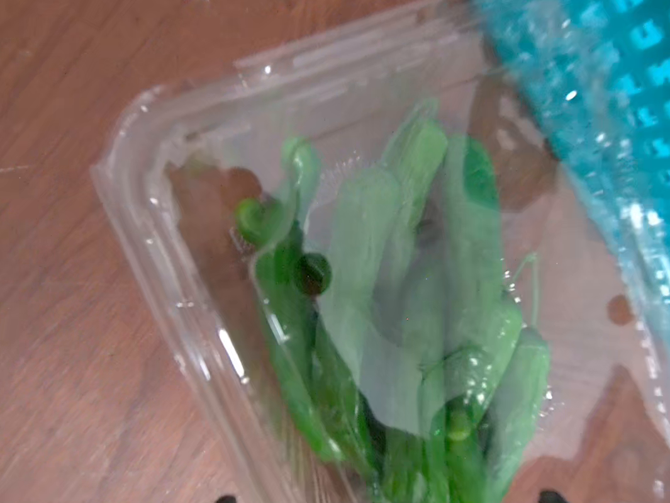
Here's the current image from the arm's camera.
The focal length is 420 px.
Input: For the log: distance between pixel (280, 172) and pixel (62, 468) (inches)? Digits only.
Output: 4.3
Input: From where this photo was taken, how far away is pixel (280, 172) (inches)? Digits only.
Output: 5.9
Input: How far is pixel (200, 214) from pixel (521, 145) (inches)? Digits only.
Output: 5.0
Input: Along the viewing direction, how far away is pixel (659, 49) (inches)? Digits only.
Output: 4.0
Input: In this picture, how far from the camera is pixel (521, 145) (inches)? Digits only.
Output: 6.6
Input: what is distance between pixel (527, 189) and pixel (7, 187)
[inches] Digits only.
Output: 7.0
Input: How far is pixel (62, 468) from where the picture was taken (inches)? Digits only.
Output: 5.5
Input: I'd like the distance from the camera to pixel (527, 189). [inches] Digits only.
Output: 6.6
